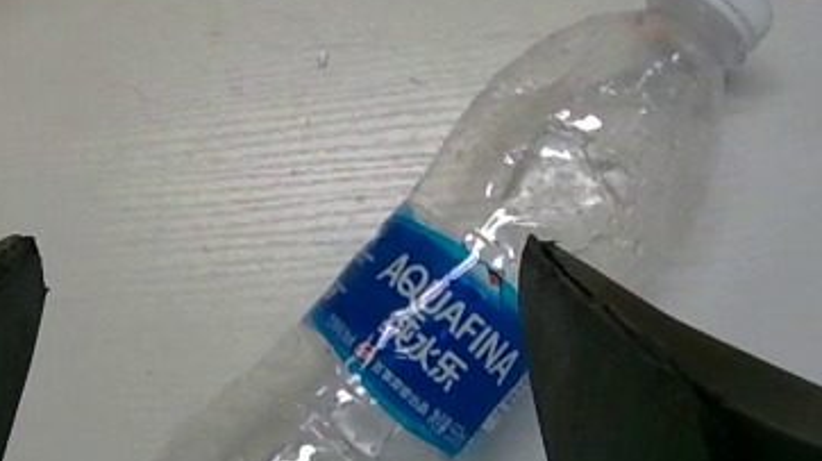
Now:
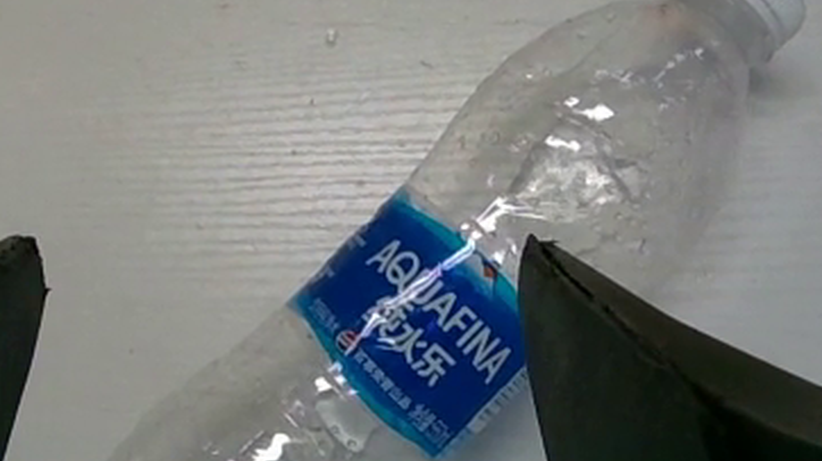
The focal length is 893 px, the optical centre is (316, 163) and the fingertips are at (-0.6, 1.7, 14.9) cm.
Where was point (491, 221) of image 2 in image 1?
[492, 231]
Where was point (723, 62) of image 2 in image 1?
[699, 67]
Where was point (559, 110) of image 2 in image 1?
[552, 123]
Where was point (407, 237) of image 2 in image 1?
[415, 250]
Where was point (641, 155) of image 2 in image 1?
[630, 160]
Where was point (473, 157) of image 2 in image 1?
[467, 168]
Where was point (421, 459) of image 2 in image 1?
out of view
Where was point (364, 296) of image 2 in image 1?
[378, 309]
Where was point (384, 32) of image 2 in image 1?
[373, 52]
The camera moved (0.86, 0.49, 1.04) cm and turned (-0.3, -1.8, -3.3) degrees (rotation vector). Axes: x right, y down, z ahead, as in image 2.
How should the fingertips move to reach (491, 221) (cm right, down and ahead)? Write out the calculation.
Match in image 1: (492, 231)
Lens distortion: small
Without the rotation = (492, 231) rotated by (0.3, 1.8, 3.3) degrees = (517, 238)
Shift in x = 517 - 491 = 26 px
Pixels from centre = 517 - 316 = 201 px
Depth = (focal length · move right - pixels from centre · move ahead) / shift = (893 · 0.86 - 201 · 1.04) / 26 = (767.98 - 209.04) / 26 = 558.94 / 26 = 21.5 cm
Right of the camera = (x - centre x) · depth / focal length = (491 - 316) · 21.5 / 893 = 4.2 cm
Down from the camera = (y - centre y) · depth / focal length = (221 - 163) · 21.5 / 893 = 1.4 cm
From the fingertips = (right, down, depth) - fingertips = (4.2, 1.4, 21.5) - (-0.6, 1.7, 14.9) = (4.8, -0.3, 6.6) cm
Is that point where the fingertips would close? no
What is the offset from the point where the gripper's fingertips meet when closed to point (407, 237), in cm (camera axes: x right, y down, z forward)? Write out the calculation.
Match in image 1: (415, 250)
Lens distortion: small
Without the rotation = (415, 250) rotated by (0.3, 1.8, 3.3) degrees = (438, 252)
Shift in x = 438 - 407 = 31 px
Pixels from centre = 438 - 316 = 122 px
Depth = (focal length · move right - pixels from centre · move ahead) / shift = (893 · 0.86 - 122 · 1.04) / 31 = (767.98 - 126.88) / 31 = 641.1 / 31 = 20.7 cm
Right of the camera = (x - centre x) · depth / focal length = (407 - 316) · 20.7 / 893 = 2.1 cm
Down from the camera = (y - centre y) · depth / focal length = (237 - 163) · 20.7 / 893 = 1.7 cm
From the fingertips = (right, down, depth) - fingertips = (2.1, 1.7, 20.7) - (-0.6, 1.7, 14.9) = (2.7, 0.0, 5.8) cm
Is that point where the fingertips would close? no
